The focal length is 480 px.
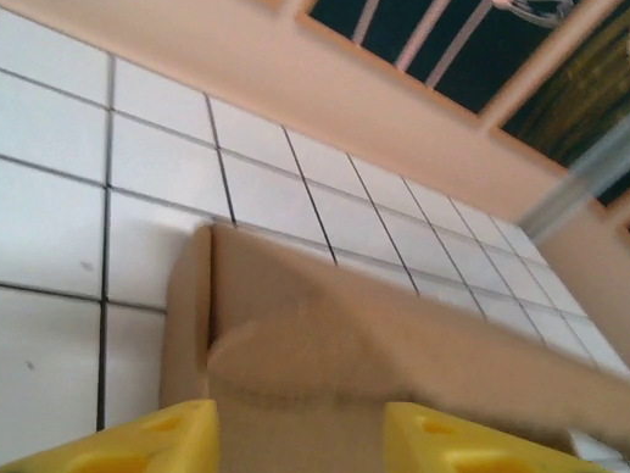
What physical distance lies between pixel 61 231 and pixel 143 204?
6.8cm

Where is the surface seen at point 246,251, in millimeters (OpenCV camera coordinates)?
(-32, 7, 226)

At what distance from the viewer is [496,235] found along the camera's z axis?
0.739m

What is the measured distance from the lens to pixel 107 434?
0.073 m

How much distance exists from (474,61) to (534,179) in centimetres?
29.1

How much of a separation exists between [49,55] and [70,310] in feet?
0.863

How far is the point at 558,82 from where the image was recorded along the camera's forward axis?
69.5 cm

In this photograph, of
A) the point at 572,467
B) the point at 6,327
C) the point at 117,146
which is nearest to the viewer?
the point at 572,467

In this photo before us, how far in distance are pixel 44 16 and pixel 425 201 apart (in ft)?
1.608

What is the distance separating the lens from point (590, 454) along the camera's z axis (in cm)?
44.6

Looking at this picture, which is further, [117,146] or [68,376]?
[117,146]

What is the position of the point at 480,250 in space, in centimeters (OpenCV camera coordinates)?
(22.2, 1.9, 65.6)

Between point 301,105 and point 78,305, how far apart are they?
419 mm

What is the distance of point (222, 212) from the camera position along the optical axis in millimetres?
384

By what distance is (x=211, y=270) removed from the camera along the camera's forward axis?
0.834 ft

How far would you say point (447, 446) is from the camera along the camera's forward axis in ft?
0.239

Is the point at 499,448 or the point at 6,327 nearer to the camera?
the point at 499,448

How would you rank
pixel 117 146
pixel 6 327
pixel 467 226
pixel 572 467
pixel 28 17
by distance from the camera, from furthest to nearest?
pixel 467 226, pixel 28 17, pixel 117 146, pixel 6 327, pixel 572 467

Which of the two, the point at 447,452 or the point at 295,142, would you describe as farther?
the point at 295,142

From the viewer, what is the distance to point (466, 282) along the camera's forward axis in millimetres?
558

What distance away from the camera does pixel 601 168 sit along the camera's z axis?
0.817m

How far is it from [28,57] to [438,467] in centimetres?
43.6

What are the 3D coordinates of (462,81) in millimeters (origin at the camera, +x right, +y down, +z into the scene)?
(193, -204, 646)
